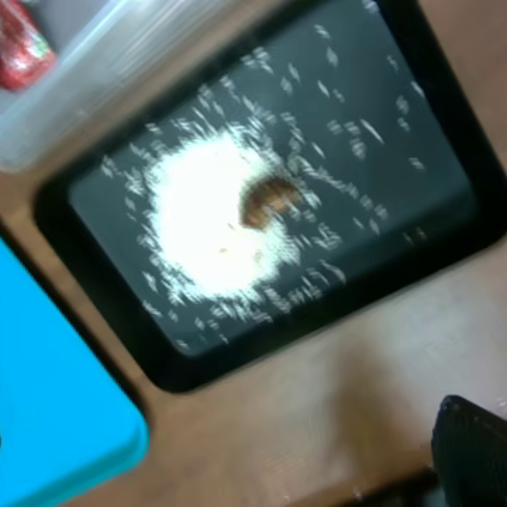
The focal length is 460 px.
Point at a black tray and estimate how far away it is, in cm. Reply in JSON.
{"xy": [437, 211], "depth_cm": 30.5}
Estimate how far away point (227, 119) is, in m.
0.309
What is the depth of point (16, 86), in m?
0.309
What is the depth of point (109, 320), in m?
0.338
